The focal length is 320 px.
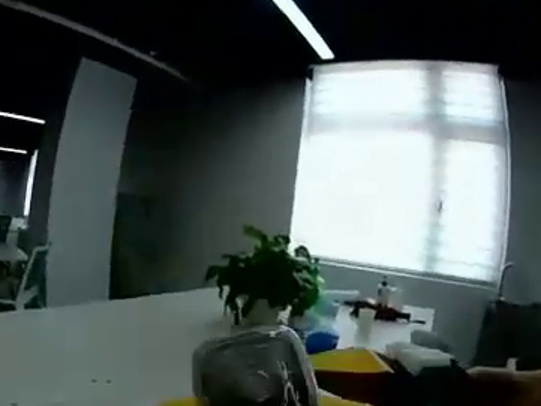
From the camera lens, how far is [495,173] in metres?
1.956

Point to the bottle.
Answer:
[255, 385]

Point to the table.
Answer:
[3, 390]

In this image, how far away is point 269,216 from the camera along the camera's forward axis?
110.19 inches

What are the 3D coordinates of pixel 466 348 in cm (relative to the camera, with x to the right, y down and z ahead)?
(149.4, 102.1, 186.1)

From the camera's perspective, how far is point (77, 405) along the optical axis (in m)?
0.416

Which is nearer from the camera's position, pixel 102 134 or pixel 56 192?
pixel 56 192

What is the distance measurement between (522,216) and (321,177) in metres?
1.675

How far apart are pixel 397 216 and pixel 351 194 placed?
16.58 inches

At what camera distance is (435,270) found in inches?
83.26

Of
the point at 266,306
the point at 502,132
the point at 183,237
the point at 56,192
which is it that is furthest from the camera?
the point at 183,237

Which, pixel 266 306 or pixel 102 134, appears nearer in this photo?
pixel 266 306

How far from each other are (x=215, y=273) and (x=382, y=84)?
2.226 m

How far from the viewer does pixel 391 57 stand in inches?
94.02

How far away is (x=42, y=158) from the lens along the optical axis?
99.73 inches

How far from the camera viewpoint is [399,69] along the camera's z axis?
7.939 feet

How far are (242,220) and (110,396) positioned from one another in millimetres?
2445

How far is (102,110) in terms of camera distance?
272.2cm

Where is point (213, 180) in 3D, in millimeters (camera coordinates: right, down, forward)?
(-561, -230, 3116)
